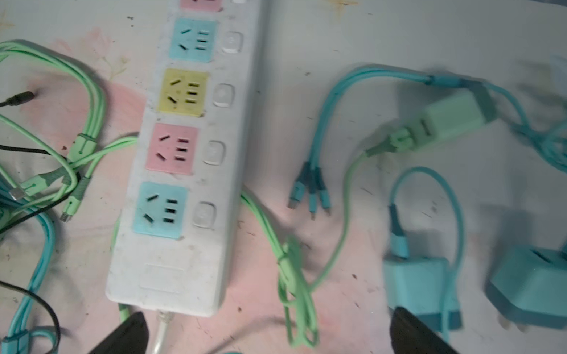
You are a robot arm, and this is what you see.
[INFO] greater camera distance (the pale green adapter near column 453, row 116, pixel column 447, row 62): pixel column 447, row 62
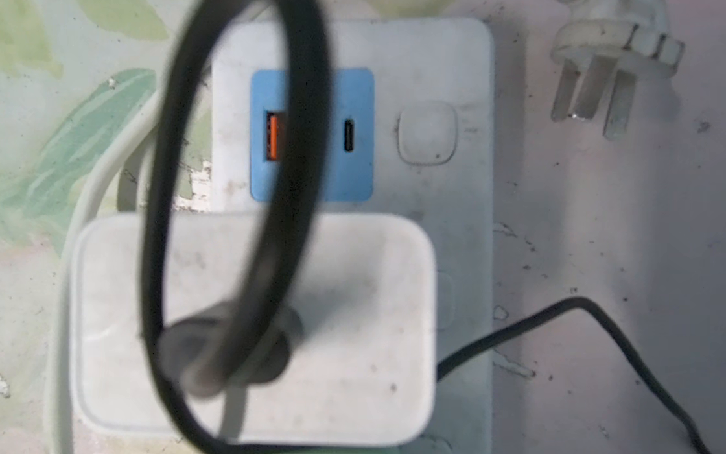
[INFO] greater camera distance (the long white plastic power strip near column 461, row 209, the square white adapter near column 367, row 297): the long white plastic power strip
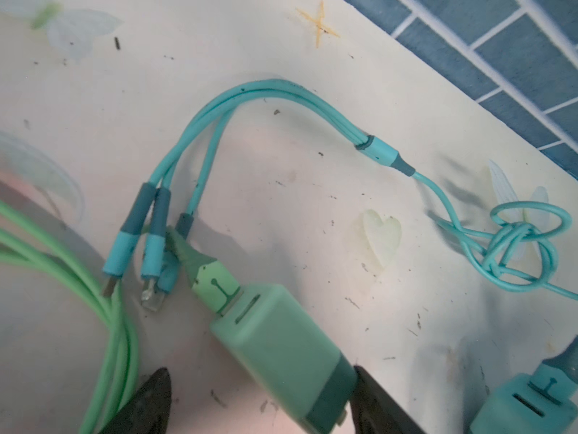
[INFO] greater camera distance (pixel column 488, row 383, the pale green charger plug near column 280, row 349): pixel column 488, row 383
